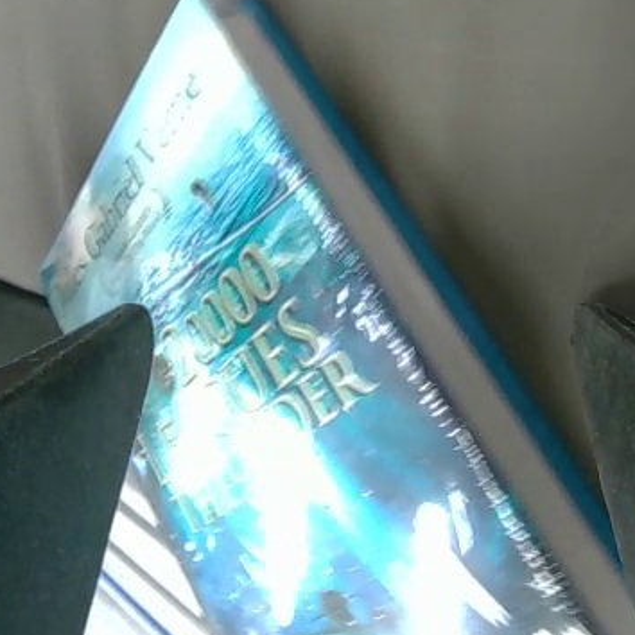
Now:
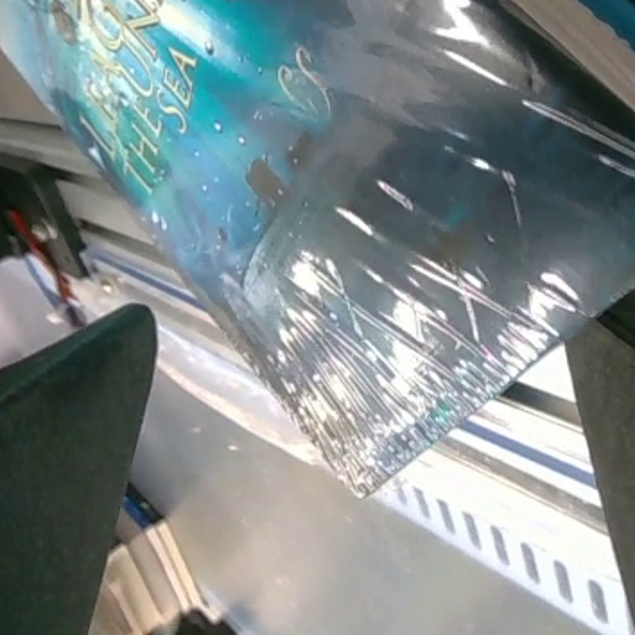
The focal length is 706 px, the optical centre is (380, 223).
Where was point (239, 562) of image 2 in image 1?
out of view
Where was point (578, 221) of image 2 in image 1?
out of view
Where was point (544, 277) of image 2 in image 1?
out of view
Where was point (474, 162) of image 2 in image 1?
out of view
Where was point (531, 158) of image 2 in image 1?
out of view
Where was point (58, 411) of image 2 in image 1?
on the gripper
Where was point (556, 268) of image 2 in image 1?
out of view
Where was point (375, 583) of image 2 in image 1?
out of view
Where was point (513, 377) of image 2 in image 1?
out of view
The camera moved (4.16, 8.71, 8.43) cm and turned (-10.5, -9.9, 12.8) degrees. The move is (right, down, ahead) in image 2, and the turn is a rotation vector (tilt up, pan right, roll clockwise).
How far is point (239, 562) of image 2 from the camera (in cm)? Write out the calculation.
Same point in image 1: out of view, so can't triangulate
Depth by eye ≈ 50.6 cm
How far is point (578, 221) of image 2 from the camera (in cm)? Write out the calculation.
Same point in image 1: out of view, so can't triangulate
Depth by eye ≈ 10.4 cm
